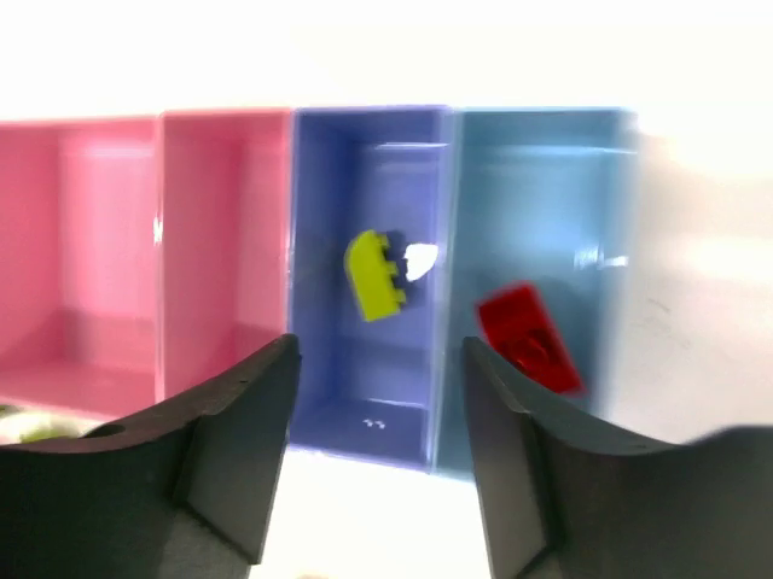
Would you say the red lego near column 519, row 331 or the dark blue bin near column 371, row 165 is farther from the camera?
The dark blue bin is the more distant one.
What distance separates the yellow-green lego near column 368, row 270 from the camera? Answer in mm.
262 millimeters from the camera.
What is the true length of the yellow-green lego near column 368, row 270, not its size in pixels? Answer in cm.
It measures roughly 4.8 centimeters.
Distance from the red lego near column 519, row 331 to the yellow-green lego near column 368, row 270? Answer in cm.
Best guess: 8.7 centimeters.
